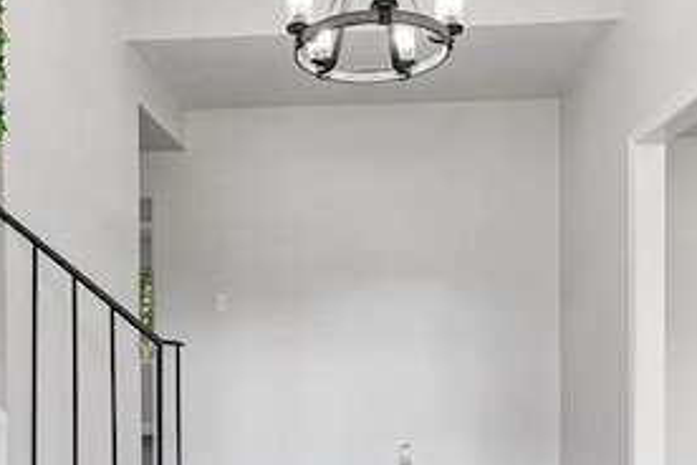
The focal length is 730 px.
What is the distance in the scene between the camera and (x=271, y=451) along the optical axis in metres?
4.83

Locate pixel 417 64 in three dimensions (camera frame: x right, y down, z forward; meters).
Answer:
(0.28, -0.67, 3.21)

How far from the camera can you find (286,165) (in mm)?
5130

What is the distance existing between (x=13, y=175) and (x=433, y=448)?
10.7 feet

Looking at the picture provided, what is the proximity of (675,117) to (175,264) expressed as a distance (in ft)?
10.7

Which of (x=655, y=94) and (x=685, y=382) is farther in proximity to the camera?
(x=685, y=382)

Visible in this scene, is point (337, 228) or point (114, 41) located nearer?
point (114, 41)

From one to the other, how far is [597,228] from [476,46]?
1.18 m

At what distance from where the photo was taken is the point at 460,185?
16.6 feet

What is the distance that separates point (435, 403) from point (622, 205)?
1857mm

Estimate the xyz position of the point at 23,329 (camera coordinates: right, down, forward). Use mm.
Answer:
(-1179, 360, 2568)

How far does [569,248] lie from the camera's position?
4693mm

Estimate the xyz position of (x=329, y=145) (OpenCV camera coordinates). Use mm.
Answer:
(-142, -556, 5126)

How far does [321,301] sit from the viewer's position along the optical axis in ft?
16.4

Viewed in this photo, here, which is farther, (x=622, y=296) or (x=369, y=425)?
(x=369, y=425)

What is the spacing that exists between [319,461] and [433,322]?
1.22m

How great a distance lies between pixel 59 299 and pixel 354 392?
2469 millimetres

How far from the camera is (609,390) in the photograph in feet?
12.5

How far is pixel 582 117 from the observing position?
14.8ft

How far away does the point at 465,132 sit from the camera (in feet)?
16.7

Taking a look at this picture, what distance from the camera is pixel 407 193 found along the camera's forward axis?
5077 mm
